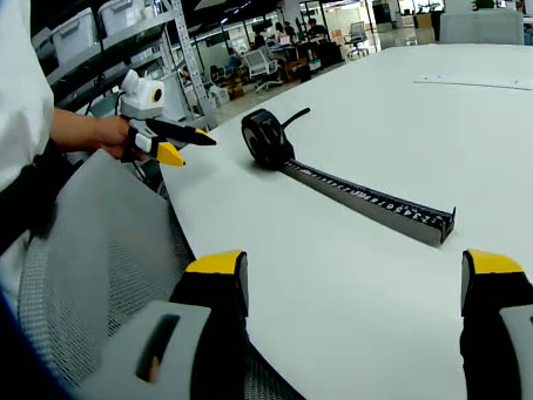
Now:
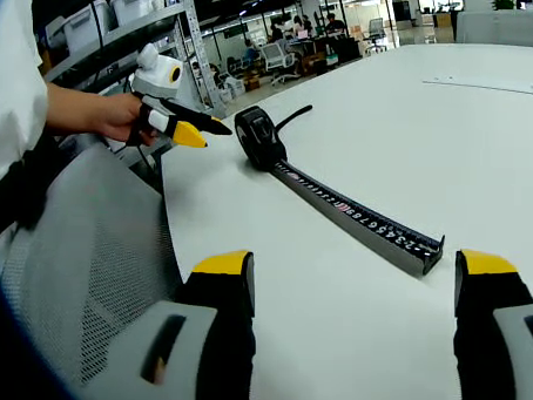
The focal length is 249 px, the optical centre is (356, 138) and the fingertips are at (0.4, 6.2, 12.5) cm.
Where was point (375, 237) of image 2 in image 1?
[393, 216]
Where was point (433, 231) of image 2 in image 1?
[444, 206]
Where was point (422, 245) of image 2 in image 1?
[437, 218]
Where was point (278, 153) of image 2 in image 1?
[287, 152]
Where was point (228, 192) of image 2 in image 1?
[240, 192]
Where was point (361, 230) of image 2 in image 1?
[378, 212]
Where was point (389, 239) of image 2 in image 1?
[407, 216]
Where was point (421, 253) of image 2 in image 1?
[437, 224]
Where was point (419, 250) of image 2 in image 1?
[435, 222]
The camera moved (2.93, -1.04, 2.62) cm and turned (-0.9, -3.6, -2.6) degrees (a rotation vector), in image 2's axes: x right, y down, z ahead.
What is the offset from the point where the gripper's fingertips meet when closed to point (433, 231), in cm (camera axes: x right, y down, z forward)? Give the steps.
In image 1: (444, 206)
Lens distortion: small
Corrected for the turn = (444, 206) rotated by (0.9, 3.6, 2.6) degrees = (458, 208)
Shift in x = 458 − 433 = 25 px
Pixels from centre = 458 − 356 = 102 px
Depth = (focal length × move right − pixels from centre × move ahead) / shift = (249 × 2.93 − 102 × 2.62) / 25 = (729.57 − 267.24) / 25 = 462.33 / 25 = 18.5 cm
Right of the camera ≈ 6.3 cm
Down from the camera ≈ 7.6 cm
Offset = (right, down, depth) − fingertips = (6.3, 7.6, 18.5) − (0.4, 6.2, 12.5) = (5.9, 1.4, 6.0) cm
Would closing now pinch that exact spot? no
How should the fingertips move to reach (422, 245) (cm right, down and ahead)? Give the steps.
In image 1: (437, 218)
Lens distortion: too large to triangulate
Depth by eye ≈ 16.5 cm
Right of the camera ≈ 4.8 cm
Down from the camera ≈ 7.9 cm
Offset = (right, down, depth) − fingertips = (4.8, 7.9, 16.5) − (0.4, 6.2, 12.5) = (4.4, 1.7, 4.0) cm
Would closing now pinch that exact spot? no
